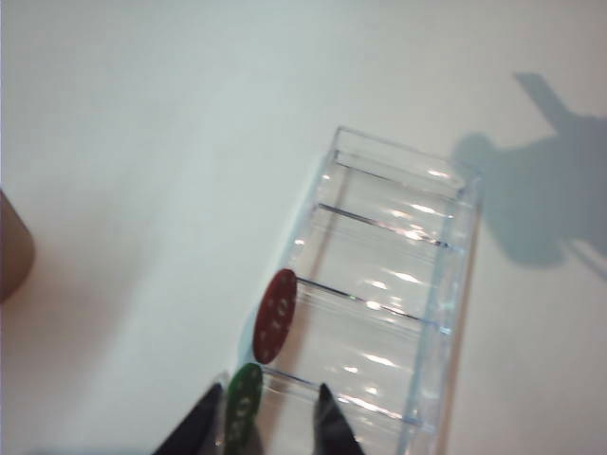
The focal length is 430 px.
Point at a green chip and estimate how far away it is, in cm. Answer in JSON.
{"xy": [245, 384], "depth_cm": 15.1}
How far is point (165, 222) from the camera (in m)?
0.21
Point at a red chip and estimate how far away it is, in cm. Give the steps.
Pixel: (277, 308)
Opposite edges: (262, 363), (287, 269)
Apparent size = sqrt((287 - 262)**2 + (363 - 269)**2) = 97 px
Physical size ~ 3.7 cm
Distance from the camera = focal length * physical size / apparent size = 430 * 3.7 / 97 = 16.4 cm
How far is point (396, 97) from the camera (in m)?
0.27
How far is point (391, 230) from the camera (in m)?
0.22
